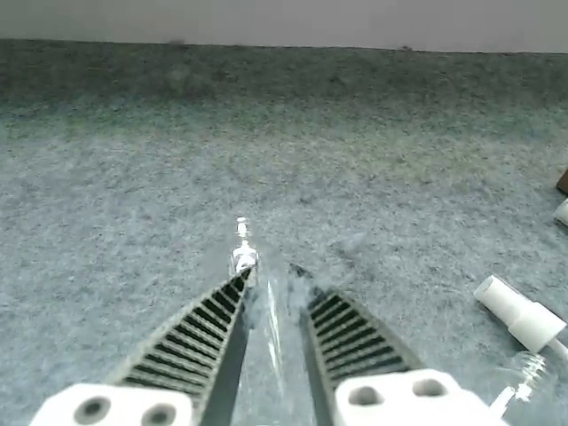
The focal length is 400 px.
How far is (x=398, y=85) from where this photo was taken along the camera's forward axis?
393 millimetres

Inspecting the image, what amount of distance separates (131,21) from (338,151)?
0.826 feet

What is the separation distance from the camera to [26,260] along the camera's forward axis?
228 millimetres

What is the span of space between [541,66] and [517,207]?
25.4cm

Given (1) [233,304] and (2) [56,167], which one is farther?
(2) [56,167]

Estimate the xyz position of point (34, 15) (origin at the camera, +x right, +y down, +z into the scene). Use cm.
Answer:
(-24.0, -18.7, 38.3)

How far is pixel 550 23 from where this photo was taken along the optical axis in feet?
1.459

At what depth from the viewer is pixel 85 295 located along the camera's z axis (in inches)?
8.49

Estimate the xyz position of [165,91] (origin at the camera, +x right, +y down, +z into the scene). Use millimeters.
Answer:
(-104, -105, 355)

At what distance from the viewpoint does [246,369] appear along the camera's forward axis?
196mm

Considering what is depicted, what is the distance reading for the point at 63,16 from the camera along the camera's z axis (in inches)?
15.21

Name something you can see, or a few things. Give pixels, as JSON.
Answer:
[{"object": "clear bottle", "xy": [266, 355]}]

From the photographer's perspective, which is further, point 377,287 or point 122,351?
point 377,287

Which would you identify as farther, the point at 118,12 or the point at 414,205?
the point at 118,12

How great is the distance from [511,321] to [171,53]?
0.368 meters

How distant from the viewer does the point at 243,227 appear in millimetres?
254

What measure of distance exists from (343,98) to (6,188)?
27.5 cm

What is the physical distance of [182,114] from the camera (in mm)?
334
